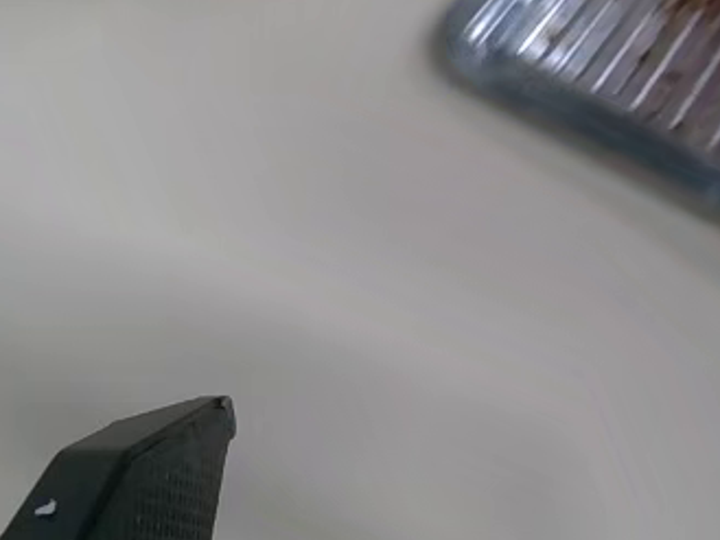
Q1. From the camera, how far is point (408, 125), in millimeters?
A1. roughly 239 mm

Q2. Under 330 mm from the camera, point (640, 248)? (Y/N)
A2. Y

Q3. For this image, is the camera closer to point (517, 103) or not, when compared with point (145, 492)? (Y/N)
A3. N

